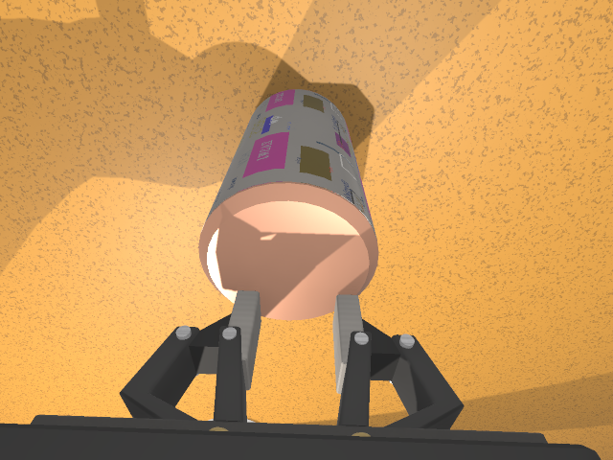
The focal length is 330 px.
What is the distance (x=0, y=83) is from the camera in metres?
0.196

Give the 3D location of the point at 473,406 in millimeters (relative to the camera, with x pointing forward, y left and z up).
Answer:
(433, -221, -233)

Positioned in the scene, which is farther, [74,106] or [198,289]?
[198,289]

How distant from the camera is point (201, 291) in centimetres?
30.4

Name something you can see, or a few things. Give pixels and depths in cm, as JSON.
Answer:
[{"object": "can", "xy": [291, 212], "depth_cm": 10.3}]

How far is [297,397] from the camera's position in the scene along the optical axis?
42.1cm

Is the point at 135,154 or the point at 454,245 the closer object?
the point at 135,154

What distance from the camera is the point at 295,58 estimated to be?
187 mm

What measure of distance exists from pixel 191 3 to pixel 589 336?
1.492ft

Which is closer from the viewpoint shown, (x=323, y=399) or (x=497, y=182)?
(x=497, y=182)

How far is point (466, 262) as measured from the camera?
0.279 metres

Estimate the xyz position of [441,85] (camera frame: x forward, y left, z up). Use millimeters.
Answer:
(195, -80, 86)

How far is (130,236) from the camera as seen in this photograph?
26.5 cm

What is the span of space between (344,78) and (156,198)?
6.21 inches

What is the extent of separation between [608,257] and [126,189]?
0.390m

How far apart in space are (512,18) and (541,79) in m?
0.041

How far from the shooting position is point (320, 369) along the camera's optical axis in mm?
382

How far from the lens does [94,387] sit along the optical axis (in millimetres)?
411
